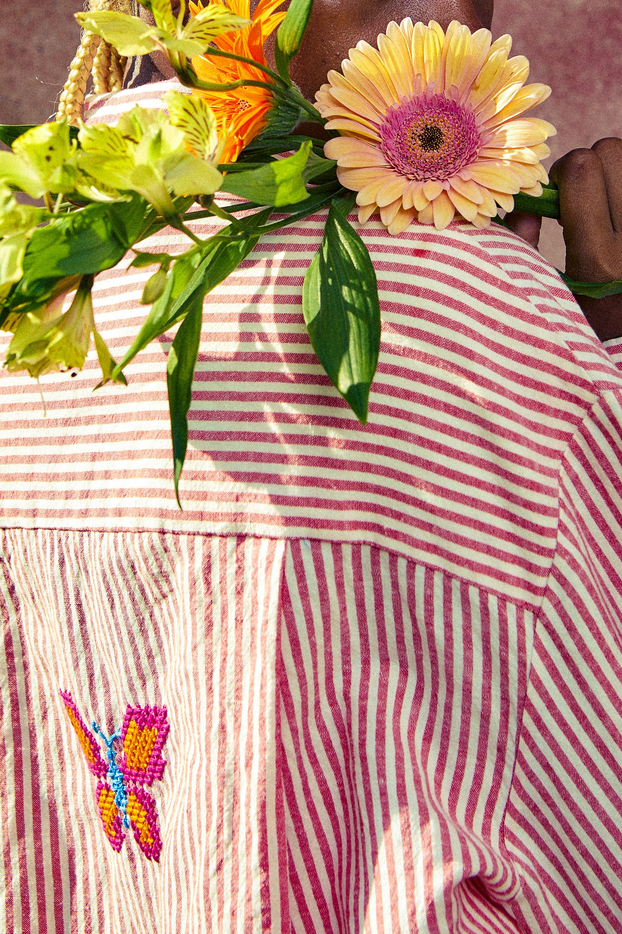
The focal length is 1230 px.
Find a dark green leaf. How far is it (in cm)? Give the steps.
Location: (343, 309)
Edges: (334, 199), (362, 423)
Size in pixels = sqrt((362 - 334)^2 + (423 - 199)^2) = 226 px
Actual size ≈ 9.5 cm
Depth = focal length * actual size / size in pixels = 1230 * 9.5 / 226 = 51.7 cm
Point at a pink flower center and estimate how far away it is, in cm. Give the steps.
Location: (429, 137)
Edges: (380, 135), (478, 139)
Size in pixels = sqrt((478 - 380)^2 + (139 - 135)^2) = 98 px
Actual size ≈ 4.3 cm
Depth = focal length * actual size / size in pixels = 1230 * 4.3 / 98 = 54.0 cm
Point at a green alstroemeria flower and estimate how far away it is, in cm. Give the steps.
Location: (150, 156)
Edges: (81, 147), (221, 175)
Size in pixels = sqrt((221 - 81)^2 + (175 - 147)^2) = 143 px
Actual size ≈ 5.0 cm
Depth = focal length * actual size / size in pixels = 1230 * 5.0 / 143 = 43.0 cm
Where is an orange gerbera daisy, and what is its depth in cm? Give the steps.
Location: (434, 125)
Edges: (317, 104), (546, 146)
Size in pixels = sqrt((546 - 317)^2 + (146 - 104)^2) = 233 px
Actual size ≈ 10.2 cm
Depth = focal length * actual size / size in pixels = 1230 * 10.2 / 233 = 53.8 cm
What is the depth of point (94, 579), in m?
0.594
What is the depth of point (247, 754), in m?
0.535
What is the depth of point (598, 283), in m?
0.564
